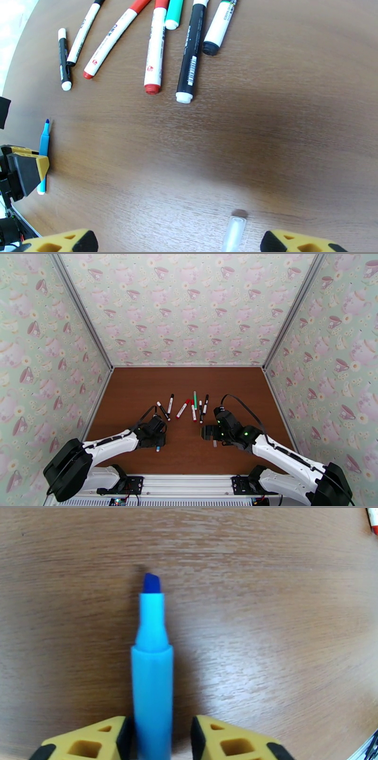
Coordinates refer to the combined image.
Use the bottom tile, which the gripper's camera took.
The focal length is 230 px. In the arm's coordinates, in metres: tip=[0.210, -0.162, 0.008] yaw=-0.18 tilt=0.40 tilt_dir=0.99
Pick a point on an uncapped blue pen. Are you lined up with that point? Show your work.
Uncapped blue pen: pixel (152, 672)
Where the gripper would land: (168, 722)
Gap right in the image ≈ -0.009 m
Gap up in the image ≈ 0.030 m
Image right, in the arm's axes = (cos(yaw), sin(yaw)) = (cos(-0.18), sin(-0.18)) = (0.984, -0.179)
Image up, in the arm's axes = (-sin(yaw), cos(yaw)) = (0.179, 0.984)
Move = gap right × image right + gap up × image up = -0.009 × (0.984, -0.179) + 0.030 × (0.179, 0.984) = (-0.003, 0.031) m
New position = tip + move = (0.210, -0.162) + (-0.003, 0.031) = (0.207, -0.131) m
Length of the move = √((-0.003)² + 0.031²) = 0.031 m
Lined up (within 0.02 m)? 0.031 ≥ 0.02, so no
